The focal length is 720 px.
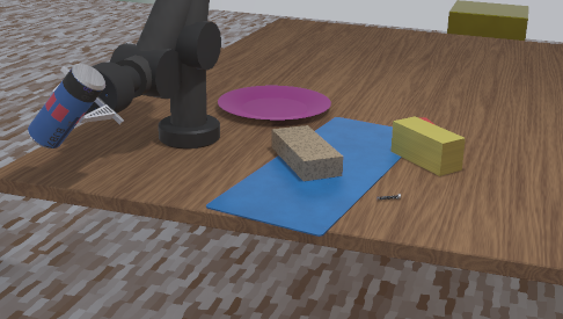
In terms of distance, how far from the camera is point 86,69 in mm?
1065

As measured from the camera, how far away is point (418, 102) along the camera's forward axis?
1671 mm

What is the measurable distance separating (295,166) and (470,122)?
48.9 cm

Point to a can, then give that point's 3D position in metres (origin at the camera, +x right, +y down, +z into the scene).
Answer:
(66, 106), at (-0.307, -0.077, 1.059)

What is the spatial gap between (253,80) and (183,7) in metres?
0.53

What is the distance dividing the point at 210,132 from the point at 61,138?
0.34 m

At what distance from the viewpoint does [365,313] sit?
1998mm

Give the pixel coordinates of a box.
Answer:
(307, 153)

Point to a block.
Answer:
(428, 145)

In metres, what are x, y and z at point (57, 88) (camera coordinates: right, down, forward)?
(-0.323, -0.103, 1.067)

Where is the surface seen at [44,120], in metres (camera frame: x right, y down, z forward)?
(-0.343, -0.058, 1.077)

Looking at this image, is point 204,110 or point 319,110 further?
point 319,110

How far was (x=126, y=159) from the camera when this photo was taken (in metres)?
1.33

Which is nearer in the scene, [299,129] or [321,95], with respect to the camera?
[299,129]

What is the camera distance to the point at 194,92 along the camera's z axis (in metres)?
1.36

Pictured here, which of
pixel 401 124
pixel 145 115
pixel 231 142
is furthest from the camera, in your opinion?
pixel 145 115

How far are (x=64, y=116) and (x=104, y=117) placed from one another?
7.9cm

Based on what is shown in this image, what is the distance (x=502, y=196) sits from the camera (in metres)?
1.19

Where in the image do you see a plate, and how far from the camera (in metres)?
[273, 102], 1.640 metres

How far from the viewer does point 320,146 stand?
1.28 meters

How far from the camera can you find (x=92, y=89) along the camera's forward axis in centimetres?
104.8
